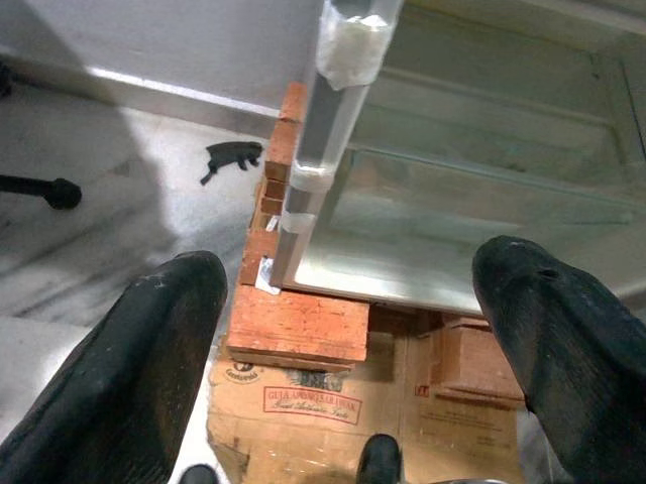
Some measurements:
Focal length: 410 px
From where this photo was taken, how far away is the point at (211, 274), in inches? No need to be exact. 4 in
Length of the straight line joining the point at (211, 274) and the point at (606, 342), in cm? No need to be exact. 8 cm
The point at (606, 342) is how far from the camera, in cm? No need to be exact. 6 cm
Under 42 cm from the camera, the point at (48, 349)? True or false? false
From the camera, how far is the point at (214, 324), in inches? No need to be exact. 4 in
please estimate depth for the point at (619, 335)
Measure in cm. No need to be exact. 6 cm
